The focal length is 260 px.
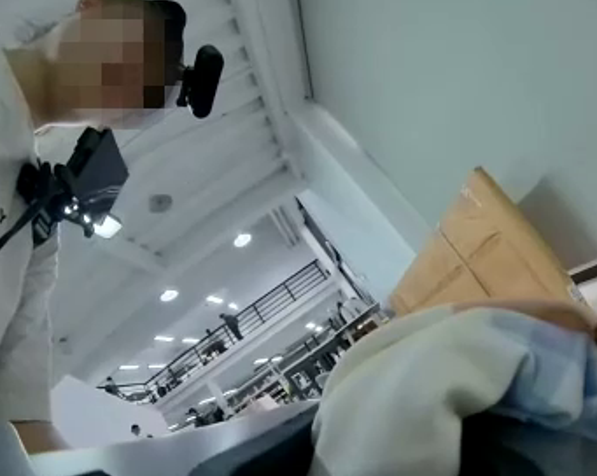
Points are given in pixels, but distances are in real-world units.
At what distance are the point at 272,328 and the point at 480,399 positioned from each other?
563.3cm

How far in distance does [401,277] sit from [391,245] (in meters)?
0.300

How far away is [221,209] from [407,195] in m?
2.498

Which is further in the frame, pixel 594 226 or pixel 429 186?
pixel 429 186

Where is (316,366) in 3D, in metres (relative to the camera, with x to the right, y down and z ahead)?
(0.186, 1.759, 3.369)

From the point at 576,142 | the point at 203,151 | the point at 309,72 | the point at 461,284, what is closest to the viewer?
the point at 576,142

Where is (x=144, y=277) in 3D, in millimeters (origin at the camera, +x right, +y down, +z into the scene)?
(-2054, 472, 3392)

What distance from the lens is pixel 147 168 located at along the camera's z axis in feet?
8.165

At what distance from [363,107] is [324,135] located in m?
0.573

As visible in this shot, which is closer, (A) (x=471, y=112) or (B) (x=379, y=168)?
(A) (x=471, y=112)

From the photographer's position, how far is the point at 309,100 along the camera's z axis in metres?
2.434

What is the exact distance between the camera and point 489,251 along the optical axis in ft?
2.738

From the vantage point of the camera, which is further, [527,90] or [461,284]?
[461,284]

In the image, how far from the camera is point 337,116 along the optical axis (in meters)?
2.136

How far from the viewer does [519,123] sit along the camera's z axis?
687 millimetres

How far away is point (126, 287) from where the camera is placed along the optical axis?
3.384 meters

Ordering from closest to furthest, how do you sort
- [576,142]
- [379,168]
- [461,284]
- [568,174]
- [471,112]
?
1. [576,142]
2. [568,174]
3. [471,112]
4. [461,284]
5. [379,168]

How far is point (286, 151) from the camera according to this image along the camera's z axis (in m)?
3.080

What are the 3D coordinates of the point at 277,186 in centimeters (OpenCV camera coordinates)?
(-28.2, -67.5, 351.5)

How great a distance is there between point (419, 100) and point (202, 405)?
6793 mm

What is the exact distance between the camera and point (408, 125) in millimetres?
1321

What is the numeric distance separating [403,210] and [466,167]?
70.6cm

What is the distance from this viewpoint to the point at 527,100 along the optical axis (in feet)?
2.010
